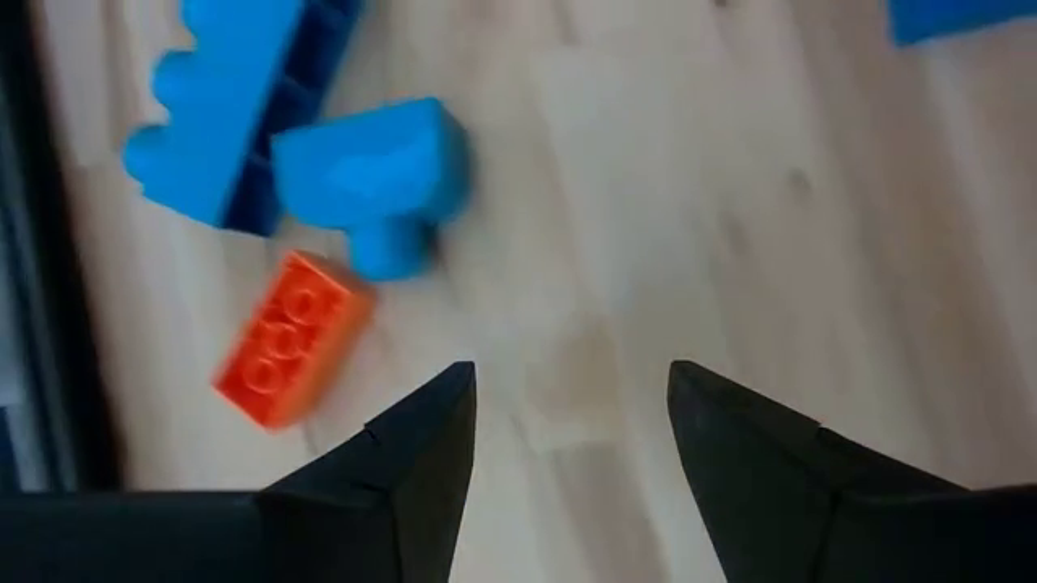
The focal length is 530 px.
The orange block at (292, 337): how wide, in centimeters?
approx. 3.8 cm
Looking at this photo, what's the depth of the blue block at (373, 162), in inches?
approx. 7.2 in
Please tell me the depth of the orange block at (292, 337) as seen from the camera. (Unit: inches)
approx. 7.9 in
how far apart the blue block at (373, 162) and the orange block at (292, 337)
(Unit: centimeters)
approx. 7.4 cm
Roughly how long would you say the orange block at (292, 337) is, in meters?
approx. 0.068 m
